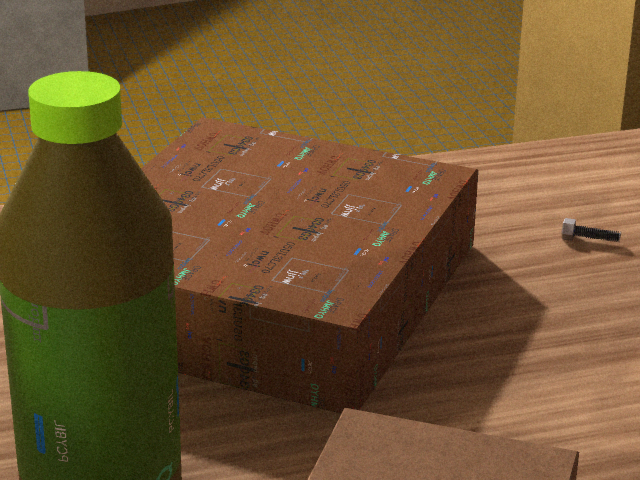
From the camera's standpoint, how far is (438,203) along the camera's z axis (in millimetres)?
710

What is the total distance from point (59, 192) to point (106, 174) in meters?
0.016

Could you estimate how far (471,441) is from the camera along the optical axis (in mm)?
566

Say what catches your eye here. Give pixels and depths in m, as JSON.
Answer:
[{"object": "box", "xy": [305, 257], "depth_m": 0.664}, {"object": "bolt", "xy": [587, 232], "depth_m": 0.765}]

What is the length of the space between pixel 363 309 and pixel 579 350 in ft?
0.367

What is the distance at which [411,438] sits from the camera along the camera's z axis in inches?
22.31

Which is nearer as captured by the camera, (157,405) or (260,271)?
(157,405)

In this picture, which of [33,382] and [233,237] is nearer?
[33,382]

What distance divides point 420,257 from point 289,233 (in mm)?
58

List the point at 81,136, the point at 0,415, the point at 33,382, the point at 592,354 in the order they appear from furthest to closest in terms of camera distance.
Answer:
the point at 592,354 > the point at 0,415 > the point at 33,382 > the point at 81,136

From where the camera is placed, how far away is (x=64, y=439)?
544 mm

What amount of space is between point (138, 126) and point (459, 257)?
1.732 m

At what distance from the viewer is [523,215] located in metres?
0.792

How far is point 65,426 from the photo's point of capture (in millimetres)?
541

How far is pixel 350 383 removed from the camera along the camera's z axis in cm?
62.7

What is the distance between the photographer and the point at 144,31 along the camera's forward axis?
2.785 m

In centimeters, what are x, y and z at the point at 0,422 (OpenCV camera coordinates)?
(-12.9, 7.4, 62.8)

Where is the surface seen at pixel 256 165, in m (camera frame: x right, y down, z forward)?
(-0.030, -0.036, 0.742)
